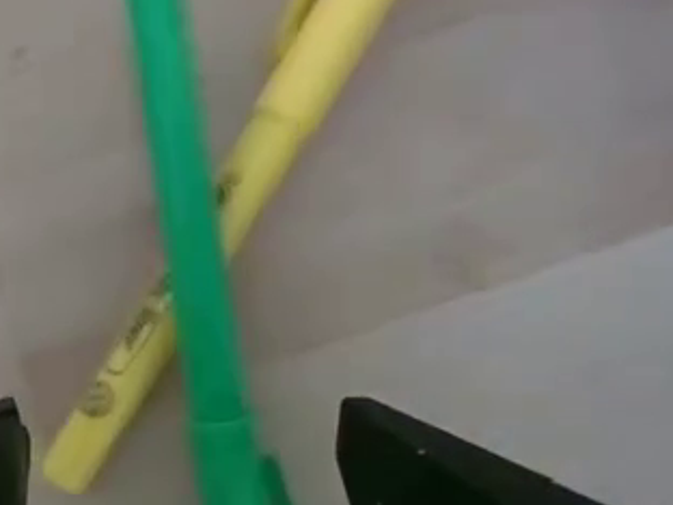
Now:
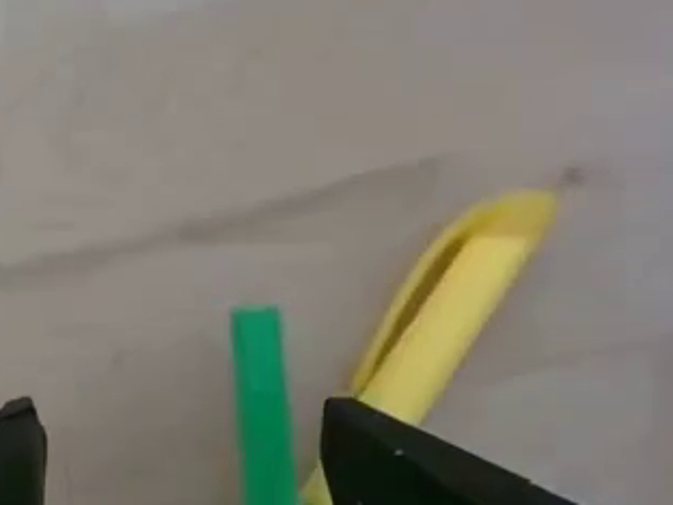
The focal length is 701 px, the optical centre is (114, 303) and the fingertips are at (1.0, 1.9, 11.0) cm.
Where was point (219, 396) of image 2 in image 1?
[127, 79]
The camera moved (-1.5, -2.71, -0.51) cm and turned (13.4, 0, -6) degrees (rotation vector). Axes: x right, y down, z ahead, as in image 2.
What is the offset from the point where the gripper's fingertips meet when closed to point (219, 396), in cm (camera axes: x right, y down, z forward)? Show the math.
In image 1: (127, 79)
Lens distortion: small
With the camera's turn undone = (127, 79) rotated by (-13.4, 0, 6) degrees = (140, 252)
Disparity in y = 252 − 396 = -144 px
Pixels from centre = 252 − 303 = -51 px
Depth = (focal length × move down − pixels from centre × move ahead) ÷ disparity = (701 × (-2.71) − (-51) × (-0.51)) ÷ (-144) = (-1899.71 − 26.01) ÷ (-144) = -1925.72 ÷ (-144) = 13.4 cm
Right of the camera = (x − centre x) × depth ÷ focal length = (219 − 114) × 13.4 ÷ 701 = 2.0 cm
Down from the camera = (y − centre y) × depth ÷ focal length = (396 − 303) × 13.4 ÷ 701 = 1.8 cm
Offset = (right, down, depth) − fingertips = (2.0, 1.8, 13.4) − (1.0, 1.9, 11.0) = (1.0, -0.1, 2.4) cm
Between the fingers? no
